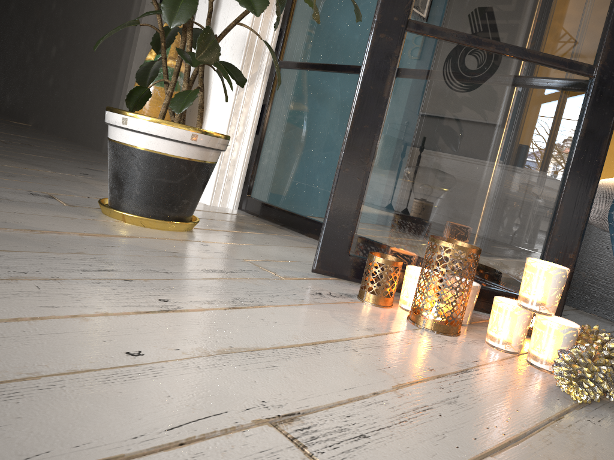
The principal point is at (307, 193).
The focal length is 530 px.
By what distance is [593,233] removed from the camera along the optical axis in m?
1.77

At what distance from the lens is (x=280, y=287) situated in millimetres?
1155

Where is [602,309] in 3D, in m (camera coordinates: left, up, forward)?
(-0.96, -0.38, 1.73)

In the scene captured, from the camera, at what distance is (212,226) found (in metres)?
1.70

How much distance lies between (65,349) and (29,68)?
15.6 feet

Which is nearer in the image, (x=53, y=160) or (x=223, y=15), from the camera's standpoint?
(x=223, y=15)

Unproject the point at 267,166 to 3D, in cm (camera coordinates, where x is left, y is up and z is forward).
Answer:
(16, 11, 219)

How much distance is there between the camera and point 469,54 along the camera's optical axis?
51.2 inches

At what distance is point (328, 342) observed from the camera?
88 centimetres

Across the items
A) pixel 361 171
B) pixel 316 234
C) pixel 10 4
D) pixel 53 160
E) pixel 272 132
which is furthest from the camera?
pixel 10 4

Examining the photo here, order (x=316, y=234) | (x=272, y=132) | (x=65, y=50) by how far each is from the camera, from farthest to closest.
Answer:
(x=65, y=50) → (x=272, y=132) → (x=316, y=234)

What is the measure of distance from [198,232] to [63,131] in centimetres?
289

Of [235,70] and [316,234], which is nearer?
[235,70]

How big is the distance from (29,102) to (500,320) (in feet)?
15.0

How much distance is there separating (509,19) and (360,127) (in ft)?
1.48

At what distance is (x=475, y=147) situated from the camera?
132 cm

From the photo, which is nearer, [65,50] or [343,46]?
[343,46]

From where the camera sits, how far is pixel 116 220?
4.69 feet

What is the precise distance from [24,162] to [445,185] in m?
1.71

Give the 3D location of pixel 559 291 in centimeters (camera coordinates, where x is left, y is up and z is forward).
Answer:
(-49, -19, 102)

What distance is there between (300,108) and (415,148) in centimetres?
87

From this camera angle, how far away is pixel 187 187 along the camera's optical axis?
1473mm

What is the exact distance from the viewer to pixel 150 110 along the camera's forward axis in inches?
81.0
